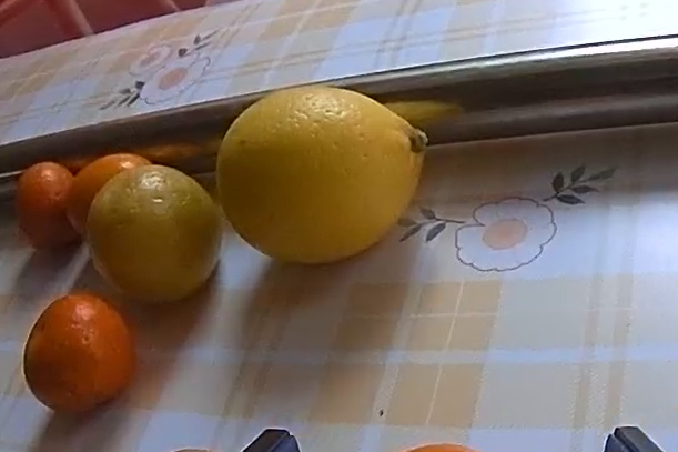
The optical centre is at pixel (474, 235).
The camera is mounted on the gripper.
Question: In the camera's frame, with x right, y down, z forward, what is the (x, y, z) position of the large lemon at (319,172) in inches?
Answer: -1.5, -0.9, 9.3

